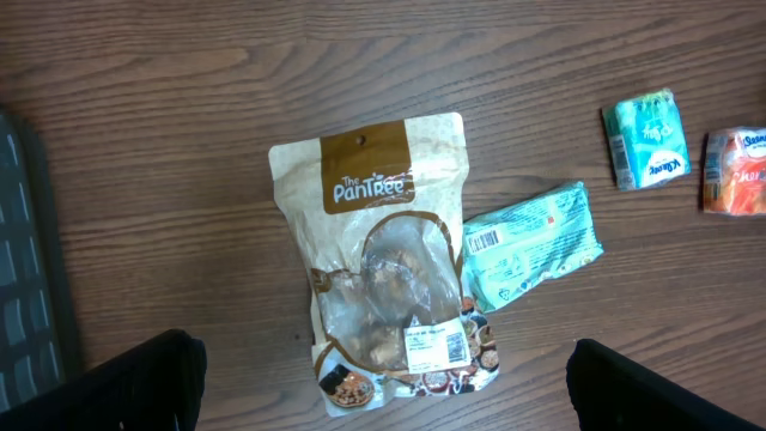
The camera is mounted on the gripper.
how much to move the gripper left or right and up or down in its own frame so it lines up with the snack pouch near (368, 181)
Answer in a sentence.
Move 12 mm left and 32 mm down.
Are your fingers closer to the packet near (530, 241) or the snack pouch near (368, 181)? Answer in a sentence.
Closer one's the snack pouch.
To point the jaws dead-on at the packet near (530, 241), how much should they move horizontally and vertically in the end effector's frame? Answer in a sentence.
The gripper should go 121 mm right and 87 mm down.
